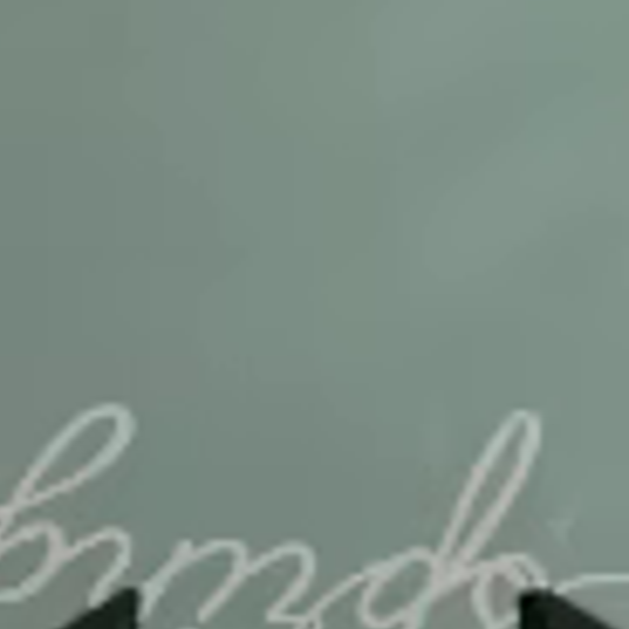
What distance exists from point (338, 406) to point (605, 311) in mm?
45

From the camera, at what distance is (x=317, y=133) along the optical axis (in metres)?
0.243

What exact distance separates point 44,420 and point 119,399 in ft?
0.044

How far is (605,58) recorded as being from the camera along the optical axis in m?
0.236

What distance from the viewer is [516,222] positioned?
9.61 inches

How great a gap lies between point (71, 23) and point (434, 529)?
0.100m

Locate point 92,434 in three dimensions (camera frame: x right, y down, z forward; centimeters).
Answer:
(-3.7, 2.0, 25.9)

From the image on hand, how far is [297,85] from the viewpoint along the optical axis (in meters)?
0.242

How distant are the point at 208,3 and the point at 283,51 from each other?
1.4 centimetres

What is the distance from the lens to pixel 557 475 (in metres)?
0.254

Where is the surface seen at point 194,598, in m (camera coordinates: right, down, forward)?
(-0.020, 0.048, 0.265)

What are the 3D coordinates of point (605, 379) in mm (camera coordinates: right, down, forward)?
(46, 10, 249)

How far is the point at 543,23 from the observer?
9.29 inches

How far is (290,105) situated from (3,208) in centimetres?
4.9

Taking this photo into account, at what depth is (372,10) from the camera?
238 mm

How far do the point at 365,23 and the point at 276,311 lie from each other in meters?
0.047

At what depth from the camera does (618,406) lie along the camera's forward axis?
250mm

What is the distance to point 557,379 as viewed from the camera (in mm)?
250
